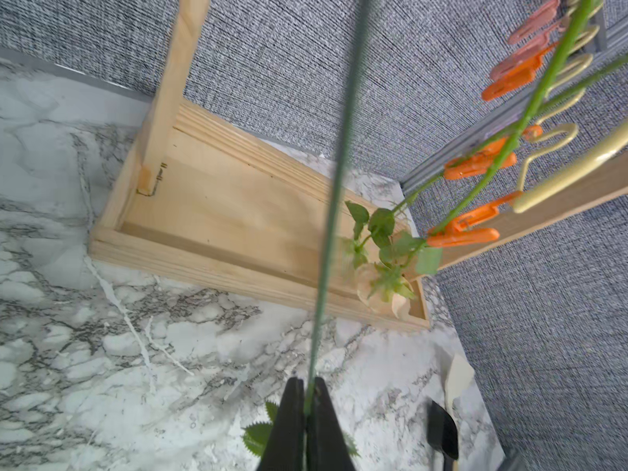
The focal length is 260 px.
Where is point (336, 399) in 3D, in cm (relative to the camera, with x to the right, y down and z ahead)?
(3.4, 23.2, 39.6)

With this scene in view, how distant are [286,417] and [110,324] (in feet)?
0.91

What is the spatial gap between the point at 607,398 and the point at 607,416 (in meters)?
0.04

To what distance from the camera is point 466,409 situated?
1.963 ft

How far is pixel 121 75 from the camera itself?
1.269ft

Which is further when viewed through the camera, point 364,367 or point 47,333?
point 364,367

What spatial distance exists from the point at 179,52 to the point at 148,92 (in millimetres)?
276

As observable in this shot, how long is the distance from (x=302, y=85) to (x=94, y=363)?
49.7 cm

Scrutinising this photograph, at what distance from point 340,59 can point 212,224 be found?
35.7 cm

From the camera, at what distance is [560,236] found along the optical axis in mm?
626

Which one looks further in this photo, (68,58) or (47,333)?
(68,58)

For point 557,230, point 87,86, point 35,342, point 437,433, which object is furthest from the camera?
point 557,230

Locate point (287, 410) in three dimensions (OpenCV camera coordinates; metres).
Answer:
(-0.008, 0.048, 0.075)

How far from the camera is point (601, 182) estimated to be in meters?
0.38

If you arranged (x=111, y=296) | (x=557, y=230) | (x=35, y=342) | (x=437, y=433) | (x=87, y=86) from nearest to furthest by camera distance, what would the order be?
(x=35, y=342)
(x=111, y=296)
(x=87, y=86)
(x=437, y=433)
(x=557, y=230)

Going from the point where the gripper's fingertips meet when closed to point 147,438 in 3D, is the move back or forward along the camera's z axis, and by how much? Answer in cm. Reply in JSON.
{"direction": "forward", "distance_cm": 14.9}

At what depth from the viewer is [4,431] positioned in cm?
19.2

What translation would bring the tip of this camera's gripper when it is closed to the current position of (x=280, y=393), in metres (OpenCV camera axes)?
(-0.041, 0.144, 0.250)

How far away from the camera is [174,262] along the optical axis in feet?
0.94

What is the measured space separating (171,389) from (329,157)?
1.849 feet

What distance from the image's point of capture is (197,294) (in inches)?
12.82

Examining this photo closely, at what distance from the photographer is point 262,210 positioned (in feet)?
1.44

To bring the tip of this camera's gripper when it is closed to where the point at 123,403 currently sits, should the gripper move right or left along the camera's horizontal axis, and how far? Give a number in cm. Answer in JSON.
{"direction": "left", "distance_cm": 18.0}

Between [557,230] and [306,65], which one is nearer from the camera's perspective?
[306,65]

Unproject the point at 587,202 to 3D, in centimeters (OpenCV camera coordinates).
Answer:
(38.2, -4.3, 38.9)

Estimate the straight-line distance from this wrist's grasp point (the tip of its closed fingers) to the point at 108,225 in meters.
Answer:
0.26

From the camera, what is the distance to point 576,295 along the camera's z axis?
600mm
